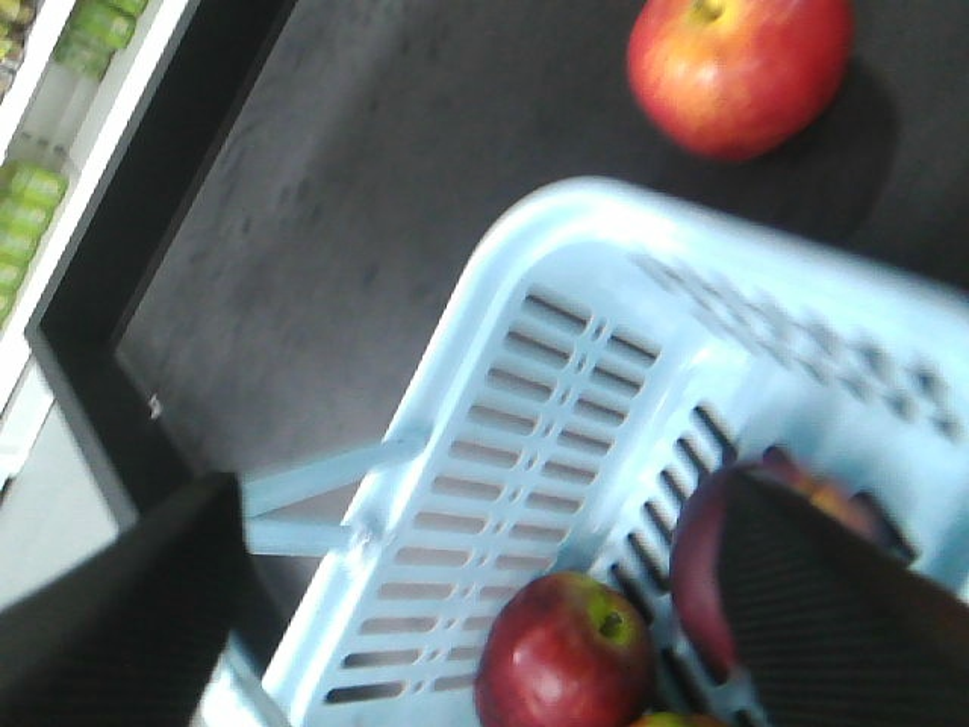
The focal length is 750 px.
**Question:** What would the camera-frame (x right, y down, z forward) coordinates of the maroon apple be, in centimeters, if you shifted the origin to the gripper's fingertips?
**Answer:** (3.3, 9.9, 18.2)

